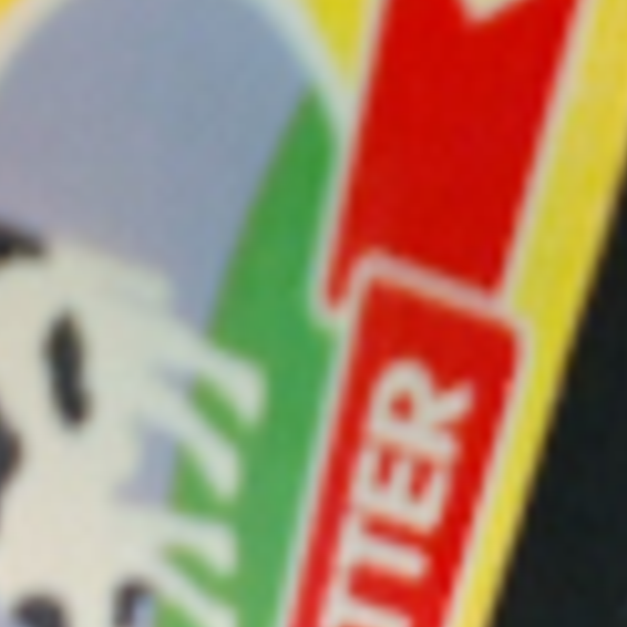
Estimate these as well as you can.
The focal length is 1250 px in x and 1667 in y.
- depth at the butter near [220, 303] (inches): 2.4
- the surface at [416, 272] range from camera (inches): 2.3
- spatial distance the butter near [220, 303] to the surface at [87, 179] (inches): 0.3
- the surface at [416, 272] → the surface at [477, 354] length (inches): 0.2
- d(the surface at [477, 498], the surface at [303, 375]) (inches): 0.4
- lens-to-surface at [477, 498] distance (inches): 2.5
